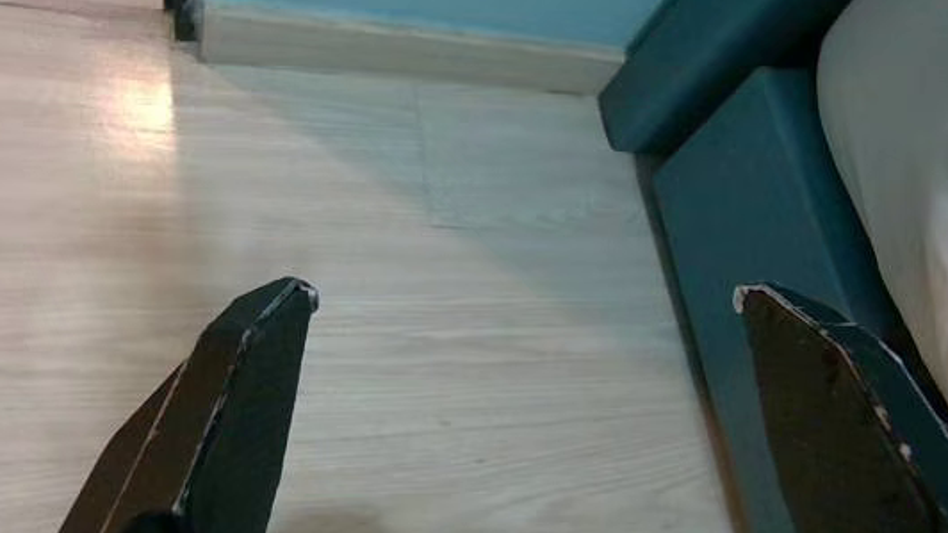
Need depth of the skirting board from the camera. Tell me briefly.
=> Looks like 30.0 in.
Longest side of the skirting board — how long? Tell me briefly.
=> Roughly 18.0 in.
